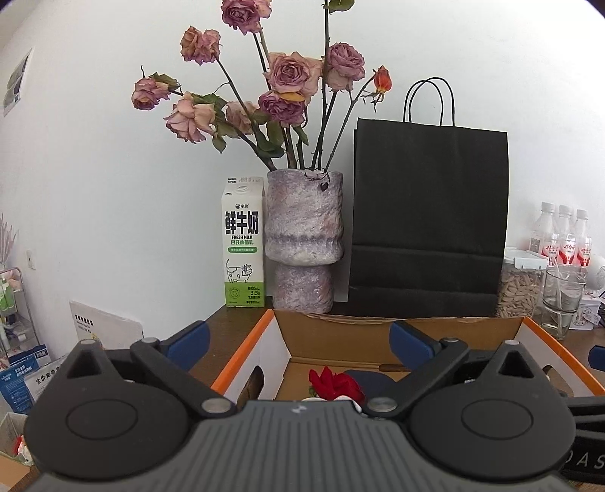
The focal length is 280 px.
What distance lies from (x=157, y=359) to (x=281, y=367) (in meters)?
0.238

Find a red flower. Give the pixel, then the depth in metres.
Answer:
[335, 384], 0.188 metres

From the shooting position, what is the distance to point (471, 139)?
0.352 metres

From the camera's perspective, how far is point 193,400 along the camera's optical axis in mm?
60

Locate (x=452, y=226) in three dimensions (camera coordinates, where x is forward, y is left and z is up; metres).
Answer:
(0.383, -0.230, 0.042)

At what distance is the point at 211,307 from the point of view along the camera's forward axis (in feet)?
2.087

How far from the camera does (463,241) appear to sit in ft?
1.250

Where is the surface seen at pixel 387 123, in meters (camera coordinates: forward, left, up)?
(0.390, -0.135, 0.201)

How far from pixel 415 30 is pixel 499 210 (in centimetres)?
40.6

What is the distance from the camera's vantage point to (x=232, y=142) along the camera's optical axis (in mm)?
548

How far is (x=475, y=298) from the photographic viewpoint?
0.388m

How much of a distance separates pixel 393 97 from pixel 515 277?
1.282 ft

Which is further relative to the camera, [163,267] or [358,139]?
[163,267]

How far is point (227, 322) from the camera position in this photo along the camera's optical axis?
1.451 ft

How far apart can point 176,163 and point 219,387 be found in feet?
1.825

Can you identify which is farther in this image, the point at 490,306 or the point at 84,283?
the point at 84,283

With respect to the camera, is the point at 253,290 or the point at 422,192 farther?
the point at 253,290

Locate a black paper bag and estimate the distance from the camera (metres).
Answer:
(429, 212), 0.391 metres

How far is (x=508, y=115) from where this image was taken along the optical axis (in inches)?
15.99

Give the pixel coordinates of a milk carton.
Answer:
(243, 242)
